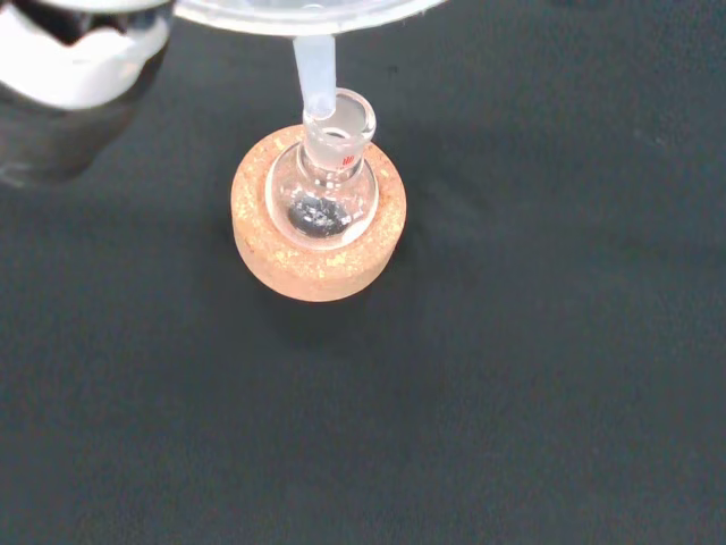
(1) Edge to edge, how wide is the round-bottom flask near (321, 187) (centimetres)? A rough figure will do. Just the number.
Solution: 4
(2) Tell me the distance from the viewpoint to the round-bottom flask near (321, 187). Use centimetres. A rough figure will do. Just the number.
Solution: 28
